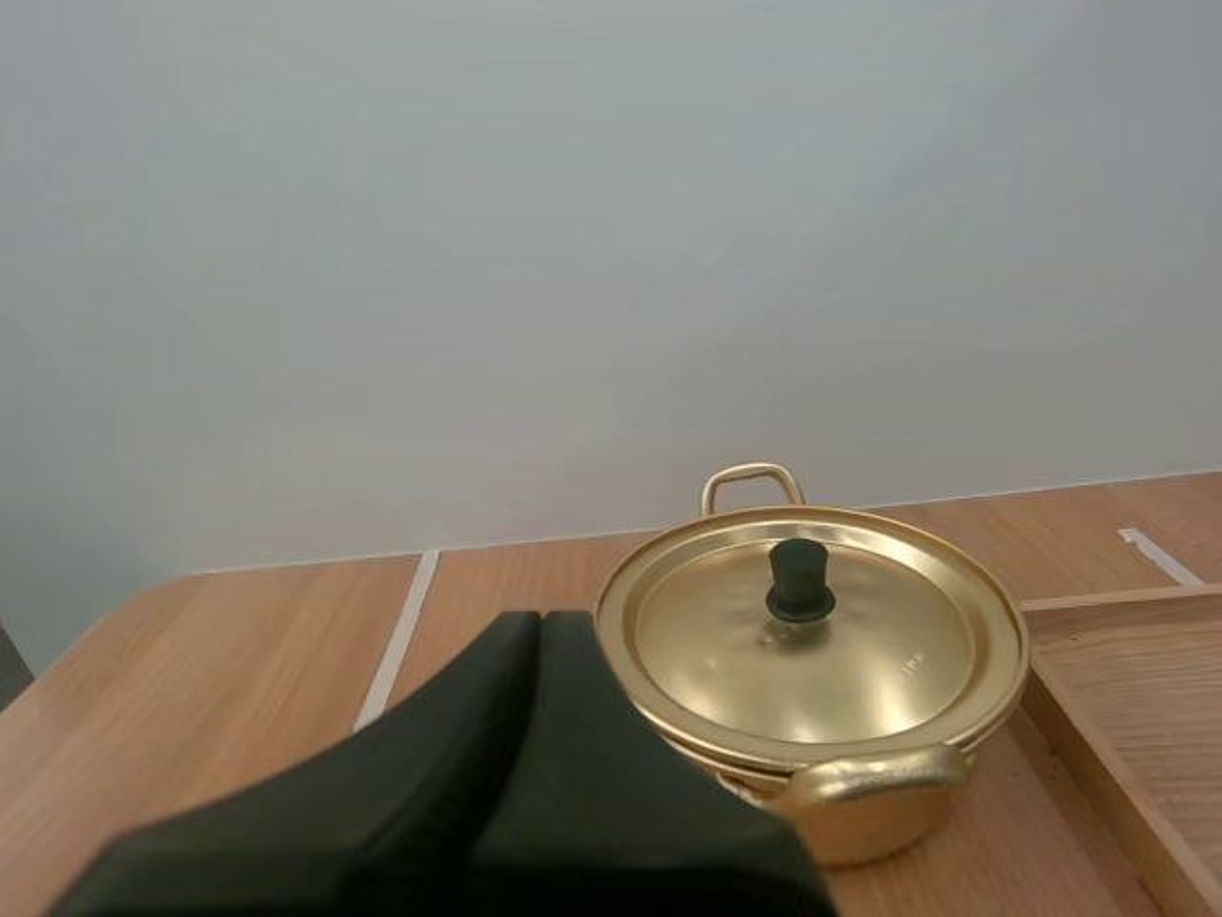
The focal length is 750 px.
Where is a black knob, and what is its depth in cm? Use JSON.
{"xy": [799, 597], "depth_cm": 29.5}
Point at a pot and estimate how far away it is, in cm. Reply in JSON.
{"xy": [829, 658], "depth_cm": 27.7}
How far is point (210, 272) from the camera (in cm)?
44.9
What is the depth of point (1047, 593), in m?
0.412
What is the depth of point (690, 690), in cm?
27.6
